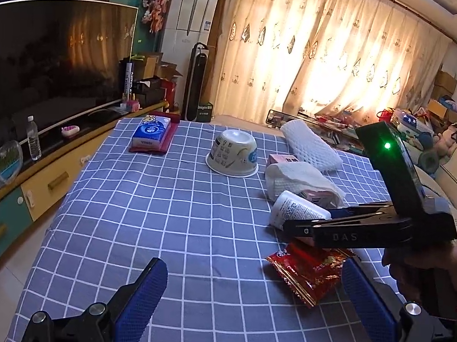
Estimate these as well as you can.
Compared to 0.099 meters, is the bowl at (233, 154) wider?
No.
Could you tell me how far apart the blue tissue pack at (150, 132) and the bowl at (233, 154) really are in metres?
0.155
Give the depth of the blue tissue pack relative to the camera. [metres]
0.362
